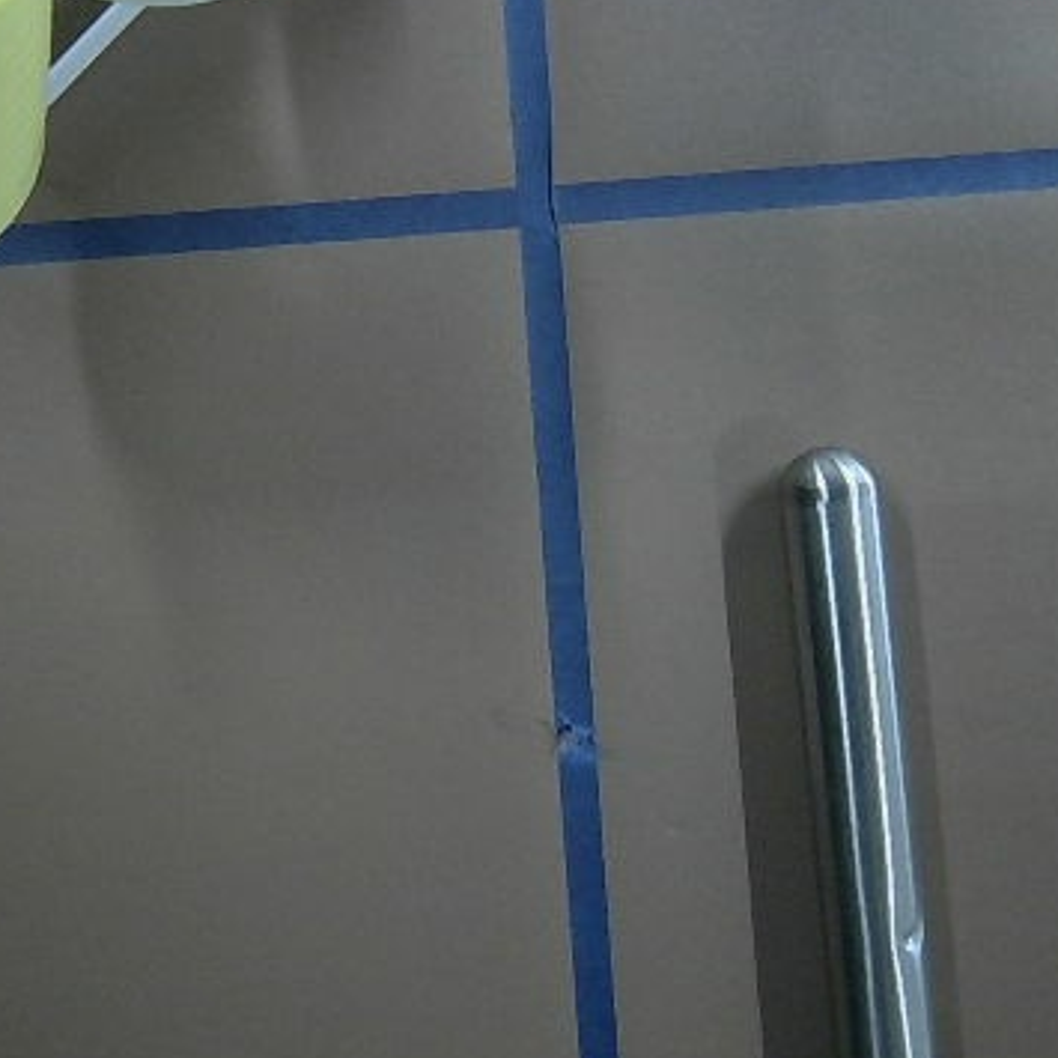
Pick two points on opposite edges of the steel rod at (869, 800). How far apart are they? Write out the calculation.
True size ≈ 2.1 cm
Endpoints: (822, 805), (911, 797)
Size in pixels = √((911 − 822)² + (805 − 797)²) = 89 px
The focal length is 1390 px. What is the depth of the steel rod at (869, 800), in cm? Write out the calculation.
Distance = focal length × true size / size in pixels = 1390 × 2.1 / 89 = 32.8 cm
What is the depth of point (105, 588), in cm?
34.0
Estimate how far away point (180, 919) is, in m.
0.345
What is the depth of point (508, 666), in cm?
34.4
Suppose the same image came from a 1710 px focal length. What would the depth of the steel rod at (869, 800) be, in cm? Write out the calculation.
Distance = focal length × true size / size in pixels = 1710 × 2.1 / 89 = 40.3 cm
